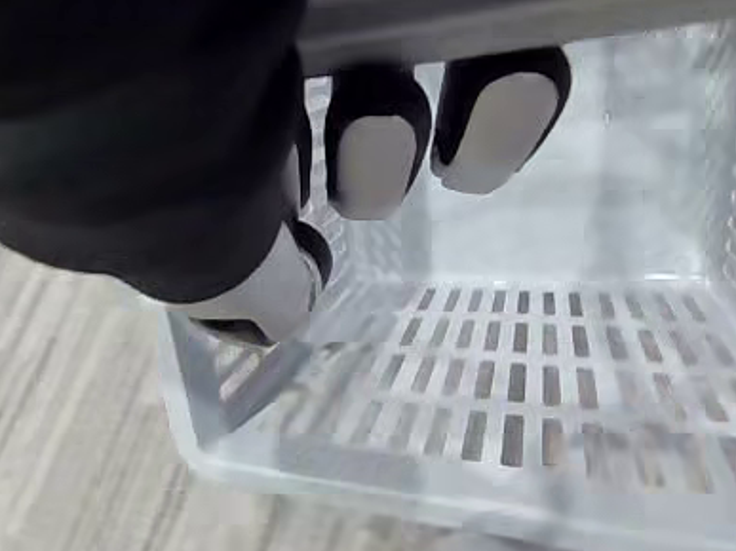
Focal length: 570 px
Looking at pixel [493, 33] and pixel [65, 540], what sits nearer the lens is pixel [493, 33].
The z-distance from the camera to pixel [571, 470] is 21.8 cm.
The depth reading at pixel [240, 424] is 24.9 cm.
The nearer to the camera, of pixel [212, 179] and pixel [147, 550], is pixel [212, 179].
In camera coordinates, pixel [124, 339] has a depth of 71.1 cm.
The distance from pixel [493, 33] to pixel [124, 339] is 72.9 cm.
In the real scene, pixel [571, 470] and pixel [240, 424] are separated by 12.8 cm, point to point.
